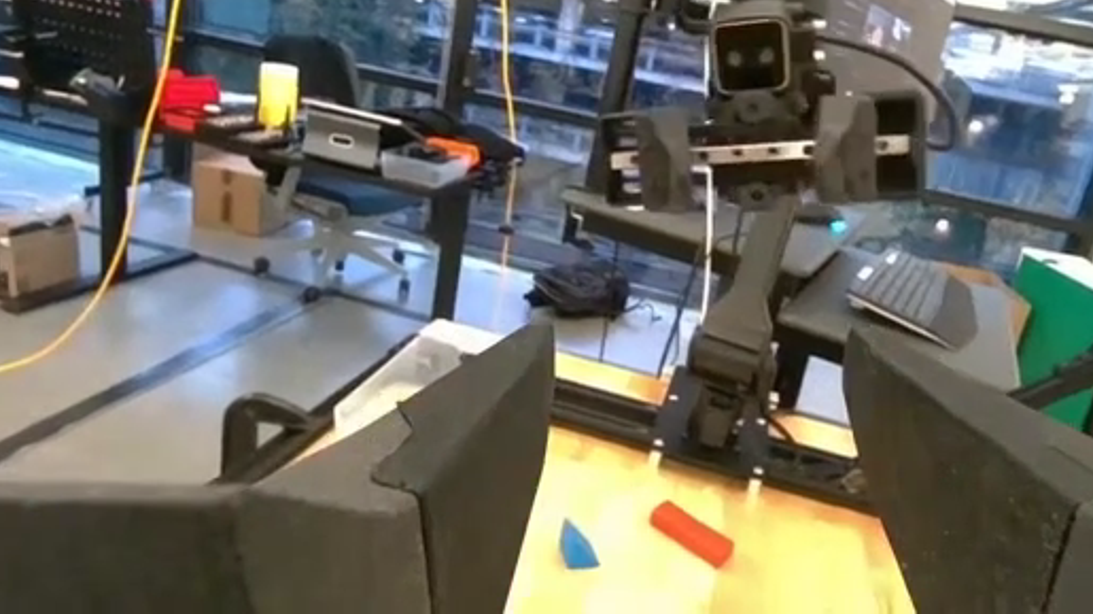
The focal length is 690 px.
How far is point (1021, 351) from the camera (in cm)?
313.5
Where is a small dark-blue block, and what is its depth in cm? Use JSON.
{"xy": [578, 551], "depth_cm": 57.9}
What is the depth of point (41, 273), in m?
2.563
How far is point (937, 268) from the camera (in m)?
1.451
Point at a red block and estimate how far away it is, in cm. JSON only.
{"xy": [682, 527], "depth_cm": 63.0}
